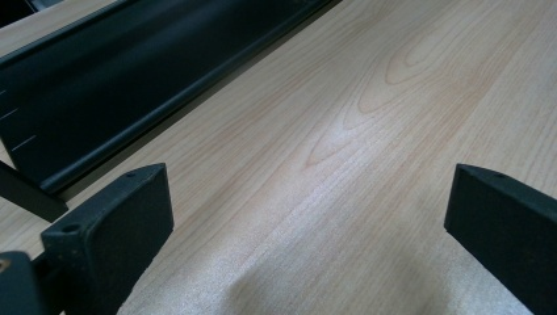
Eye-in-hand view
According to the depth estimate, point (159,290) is 5.9 inches from the camera.
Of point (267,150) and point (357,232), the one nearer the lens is point (357,232).
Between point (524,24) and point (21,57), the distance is 20.4 inches.
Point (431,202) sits 6.3 inches from the camera.
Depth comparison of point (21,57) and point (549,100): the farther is point (21,57).
